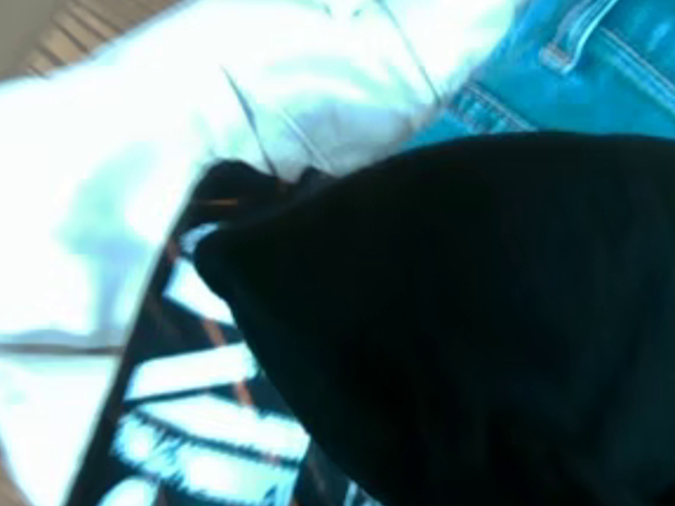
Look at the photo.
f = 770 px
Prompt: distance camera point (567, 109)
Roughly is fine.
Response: 21 cm

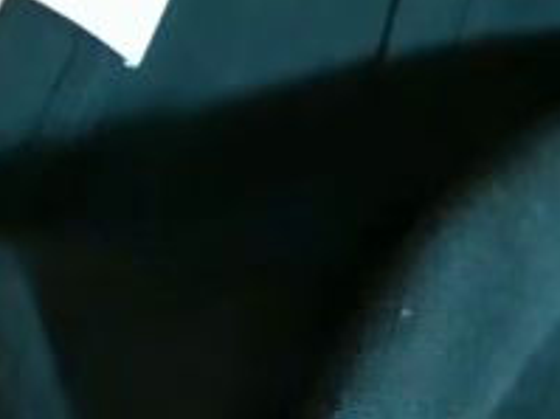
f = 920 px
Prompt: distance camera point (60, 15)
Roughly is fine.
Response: 19 cm

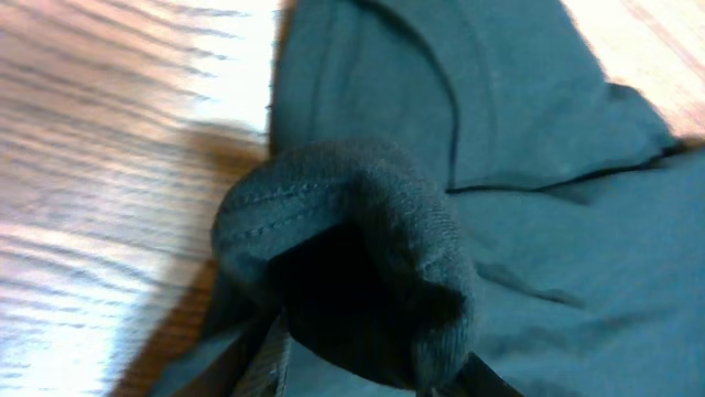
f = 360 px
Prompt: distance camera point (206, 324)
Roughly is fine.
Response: 15 cm

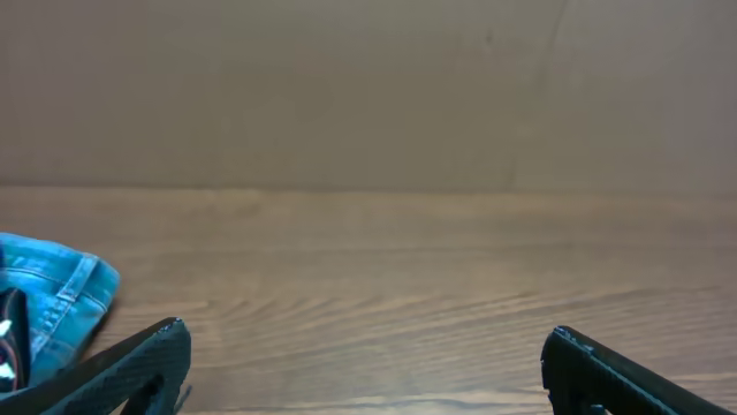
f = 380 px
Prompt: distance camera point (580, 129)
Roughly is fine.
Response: 63 cm

